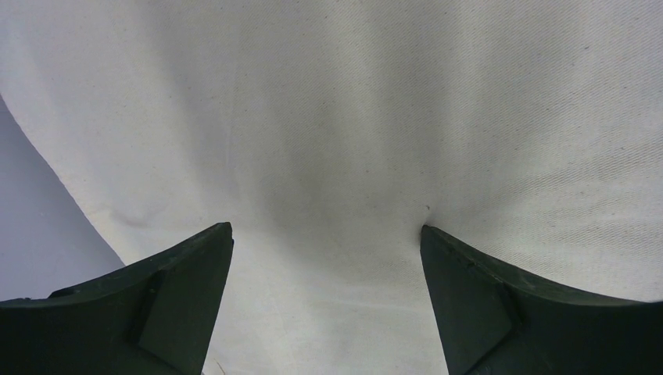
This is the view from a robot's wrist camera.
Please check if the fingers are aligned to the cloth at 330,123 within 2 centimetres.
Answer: no
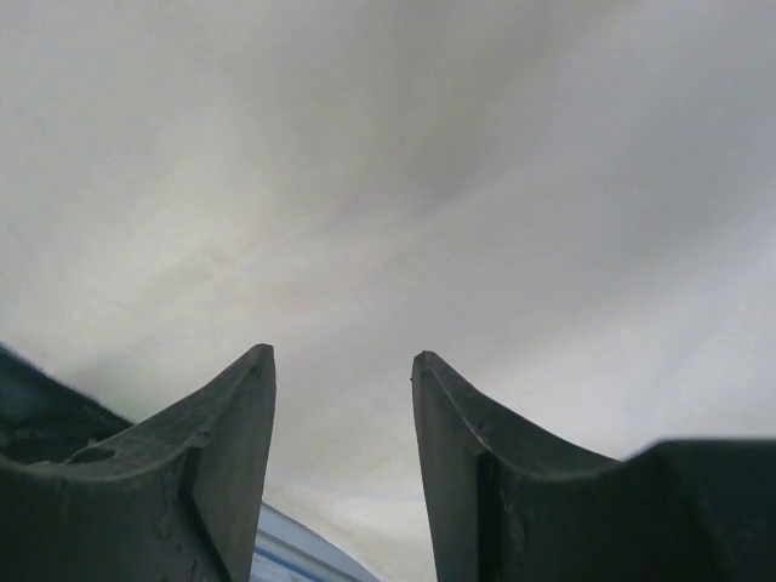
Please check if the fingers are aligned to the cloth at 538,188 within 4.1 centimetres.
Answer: no
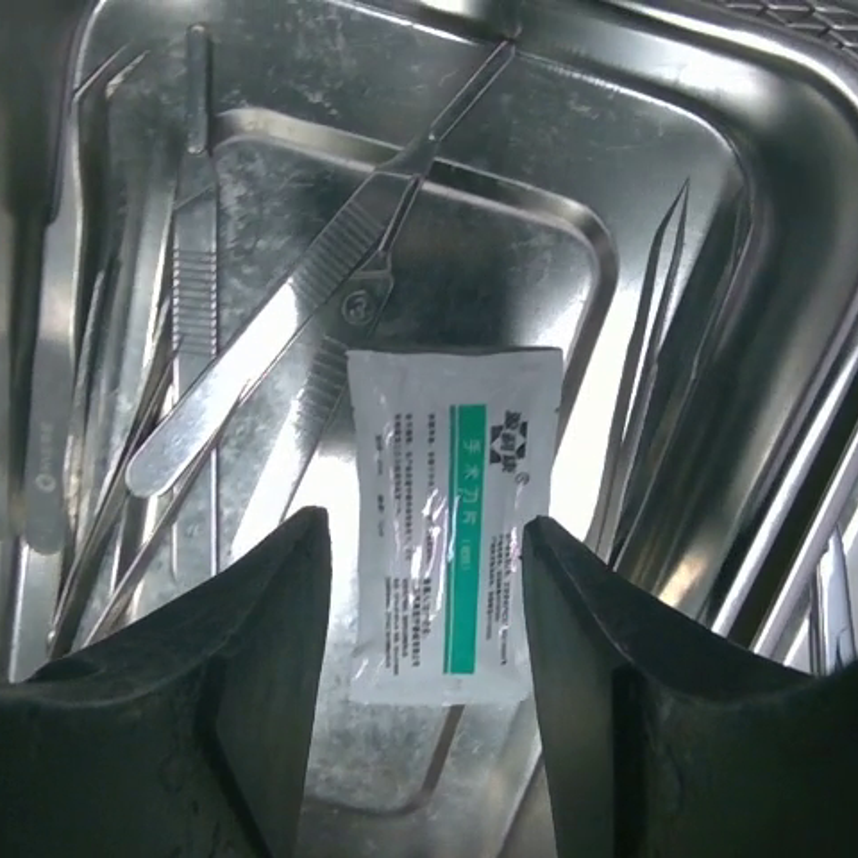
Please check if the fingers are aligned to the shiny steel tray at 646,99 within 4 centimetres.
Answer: no
